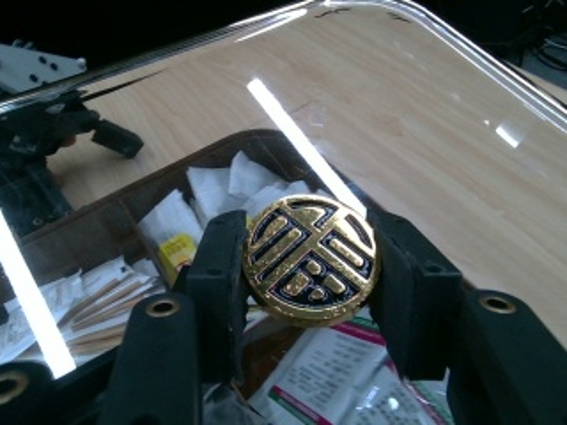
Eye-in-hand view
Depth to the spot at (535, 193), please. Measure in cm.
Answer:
Depth: 31.9 centimetres.
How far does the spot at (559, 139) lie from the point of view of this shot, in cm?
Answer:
35.8 centimetres from the camera.
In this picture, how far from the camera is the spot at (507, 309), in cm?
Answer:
Depth: 6.7 centimetres.
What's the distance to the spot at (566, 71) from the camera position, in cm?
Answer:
It's about 154.3 centimetres away.
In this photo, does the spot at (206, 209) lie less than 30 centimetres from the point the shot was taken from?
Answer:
yes
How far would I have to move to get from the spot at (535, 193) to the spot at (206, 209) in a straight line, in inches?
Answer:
approx 10.5 inches
